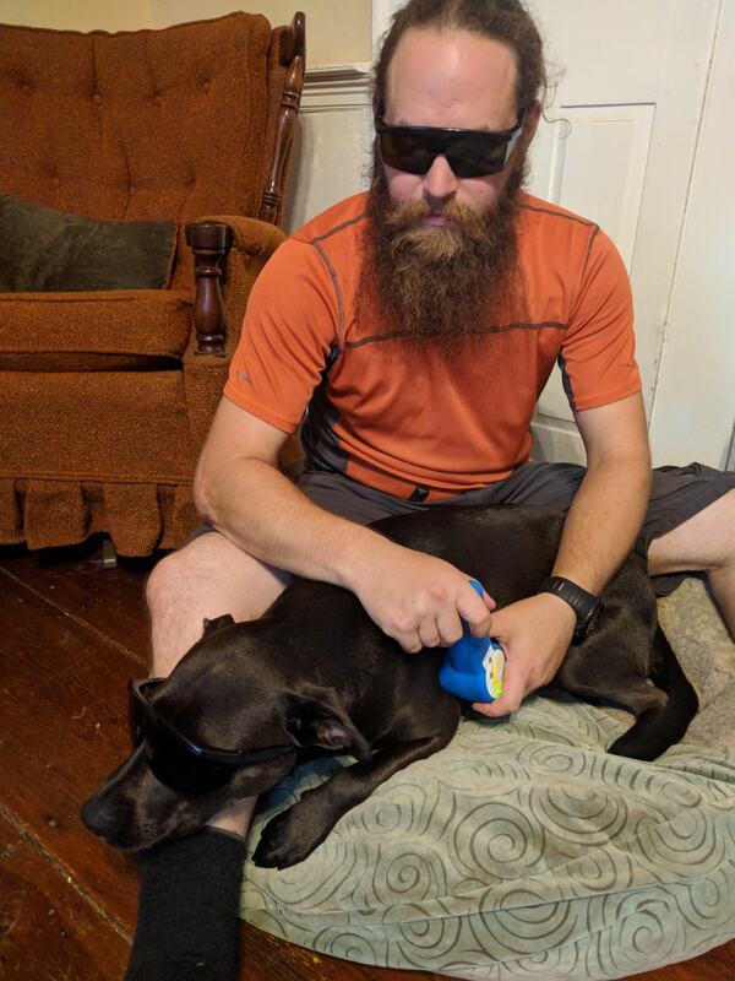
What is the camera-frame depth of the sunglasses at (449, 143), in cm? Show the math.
Edge pixels: (375, 143), (514, 145)
Actual size across the line of sight ≈ 15.7 cm
Apparent size = √((514 − 375)² + (145 − 143)²) = 139 px
Focal length ≈ 740 px
Depth = focal length × actual size / apparent size = 740 × 15.7 / 139 = 83.6 cm
